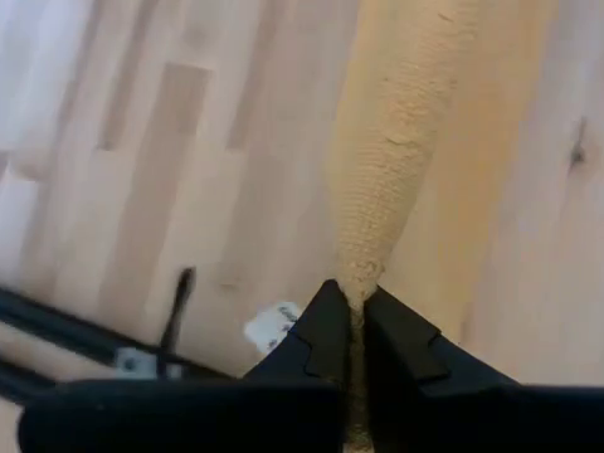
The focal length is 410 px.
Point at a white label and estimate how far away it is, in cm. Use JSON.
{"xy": [267, 327], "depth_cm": 29.5}
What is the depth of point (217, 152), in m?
0.31
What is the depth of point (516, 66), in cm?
26.6
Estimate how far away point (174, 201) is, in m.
0.32
